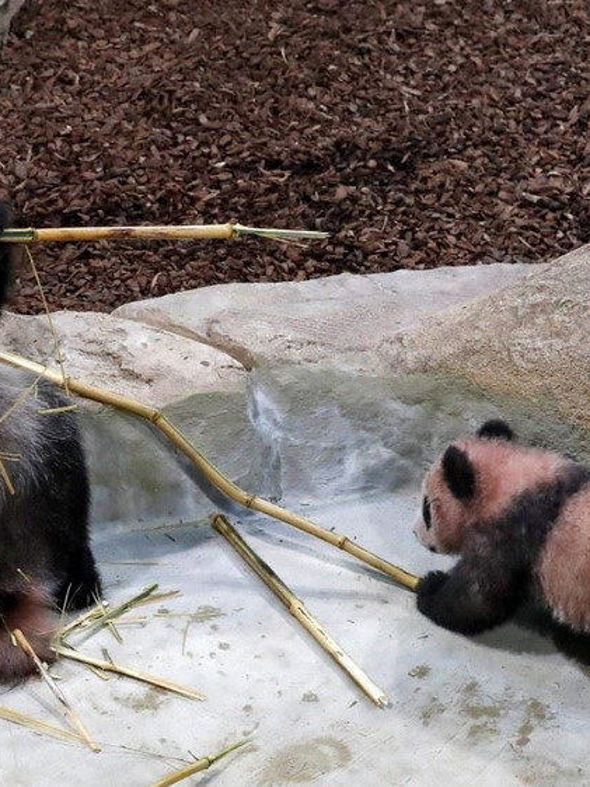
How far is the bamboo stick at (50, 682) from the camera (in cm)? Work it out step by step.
Edge pixels: (14, 630), (97, 752)
Real size ≈ 42.6 cm
Size in the image = √((97 - 14)² + (752 - 630)²) = 148 px
Focal length ≈ 1300 px
Depth = focal length × real size / size in the image = 1300 × 42.6 / 148 = 374.2 cm
